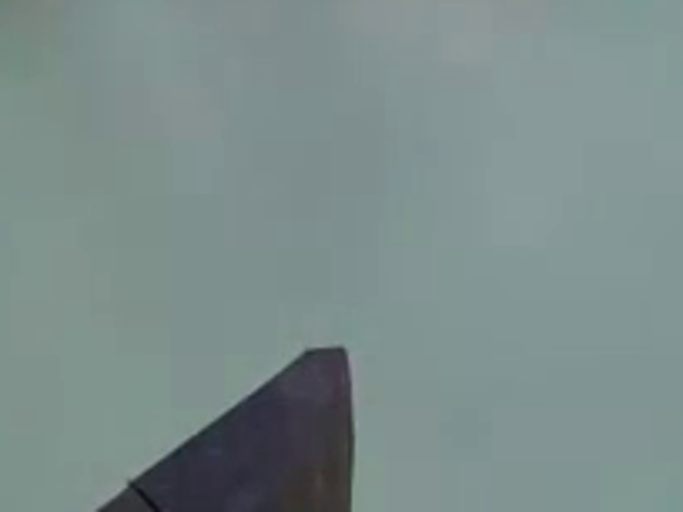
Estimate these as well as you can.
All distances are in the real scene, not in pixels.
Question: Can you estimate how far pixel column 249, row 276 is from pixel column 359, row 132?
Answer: 3 inches

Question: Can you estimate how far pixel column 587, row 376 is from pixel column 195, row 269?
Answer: 7 inches

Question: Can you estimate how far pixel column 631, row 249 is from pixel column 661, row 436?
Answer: 3 inches

